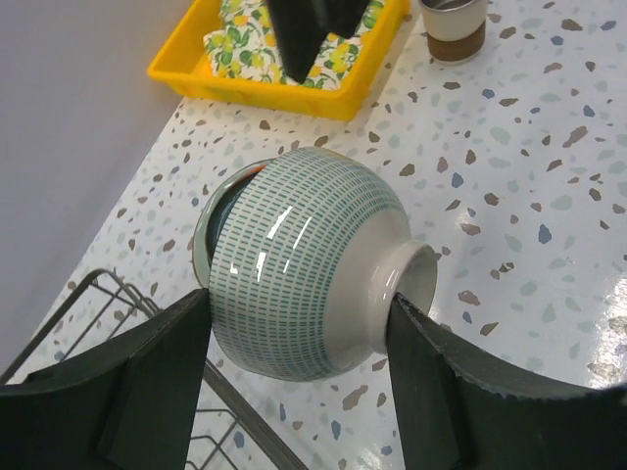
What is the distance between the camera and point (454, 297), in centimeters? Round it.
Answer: Around 37 cm.
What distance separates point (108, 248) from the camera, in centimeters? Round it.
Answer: Around 57 cm.
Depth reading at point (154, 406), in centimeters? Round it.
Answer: Around 9 cm.
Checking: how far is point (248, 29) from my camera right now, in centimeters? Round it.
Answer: Around 53 cm.
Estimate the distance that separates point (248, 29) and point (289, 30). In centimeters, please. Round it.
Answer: Around 37 cm.
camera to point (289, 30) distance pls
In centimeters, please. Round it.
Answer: Around 21 cm.
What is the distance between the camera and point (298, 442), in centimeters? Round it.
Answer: Around 36 cm.
